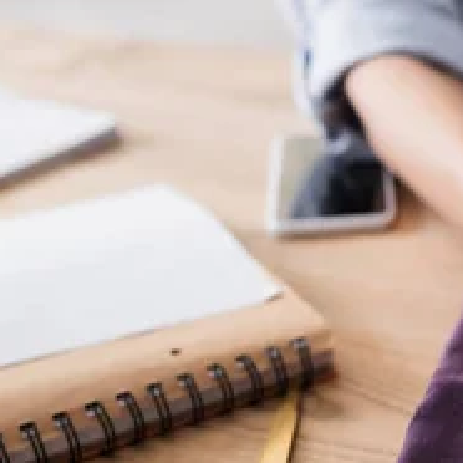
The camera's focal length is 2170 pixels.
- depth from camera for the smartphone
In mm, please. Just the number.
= 1175
